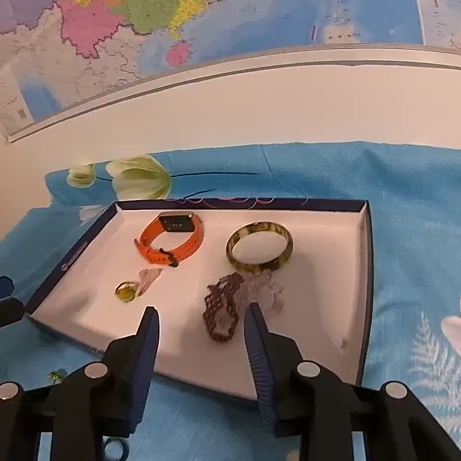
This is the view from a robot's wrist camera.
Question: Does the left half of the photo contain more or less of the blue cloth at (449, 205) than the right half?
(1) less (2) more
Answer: 1

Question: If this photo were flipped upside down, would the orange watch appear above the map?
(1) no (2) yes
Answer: 2

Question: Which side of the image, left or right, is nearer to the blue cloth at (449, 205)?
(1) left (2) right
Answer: 2

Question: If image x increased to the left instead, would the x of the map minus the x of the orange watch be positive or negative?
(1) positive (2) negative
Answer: 1

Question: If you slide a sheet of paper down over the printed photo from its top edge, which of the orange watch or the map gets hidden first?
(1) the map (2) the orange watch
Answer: 1

